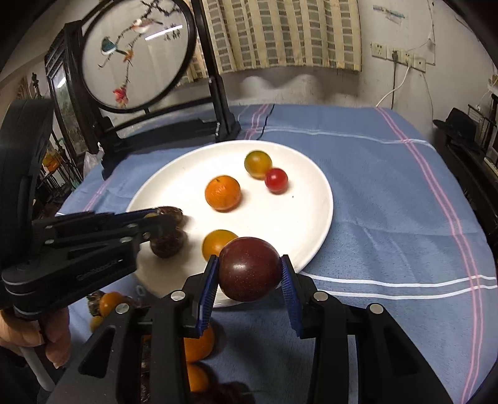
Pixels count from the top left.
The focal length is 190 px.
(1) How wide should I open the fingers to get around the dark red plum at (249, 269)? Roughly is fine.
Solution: 4 cm
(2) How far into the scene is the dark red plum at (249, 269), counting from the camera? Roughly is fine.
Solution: 10 cm
